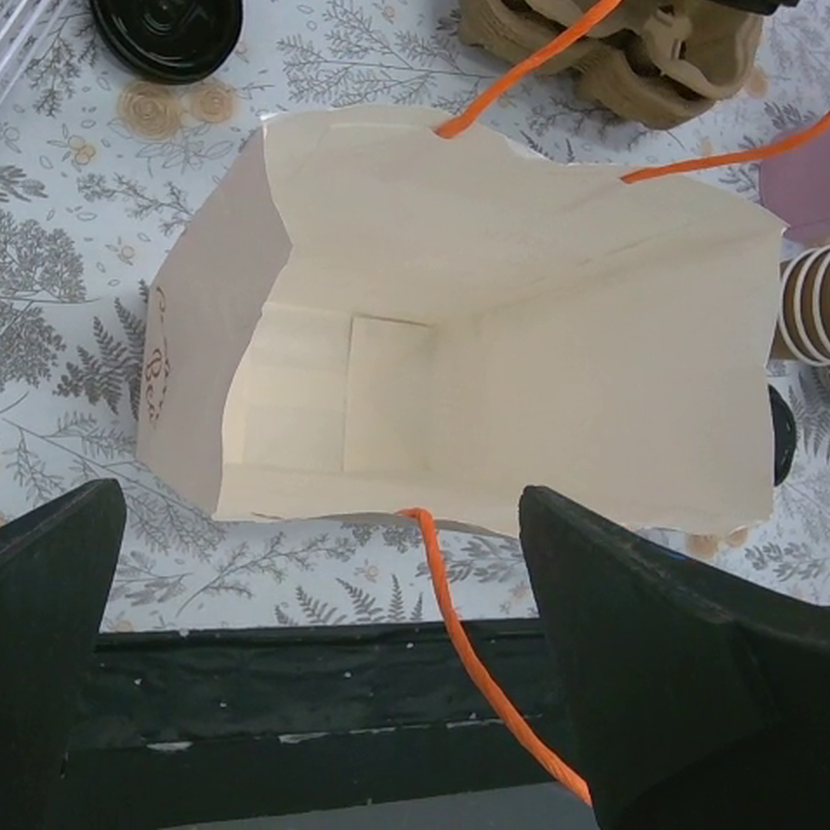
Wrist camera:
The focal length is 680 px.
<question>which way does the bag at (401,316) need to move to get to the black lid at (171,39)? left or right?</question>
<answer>left</answer>
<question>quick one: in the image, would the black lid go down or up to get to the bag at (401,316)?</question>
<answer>down</answer>
